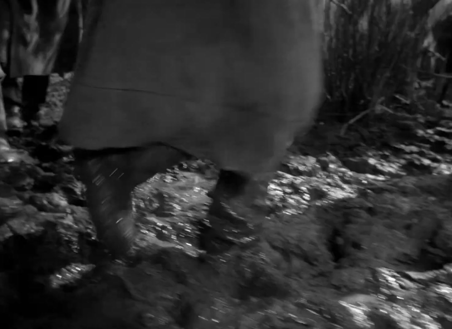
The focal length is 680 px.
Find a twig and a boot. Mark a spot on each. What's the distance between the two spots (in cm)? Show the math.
Twig: at (354, 121), depth ≈ 280.5 cm
Boot: at (117, 194), depth ≈ 162.6 cm
Difference across the image ≈ 82.6 cm
Depth difference = 280.5 - 162.6 = 117.9 cm
Total distance = √(difference across the image² + depth difference²) = √(82.6² + 117.9²) = 144.0 cm
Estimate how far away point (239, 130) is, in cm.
153.2
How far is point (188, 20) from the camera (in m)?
1.480
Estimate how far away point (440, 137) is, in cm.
268.5
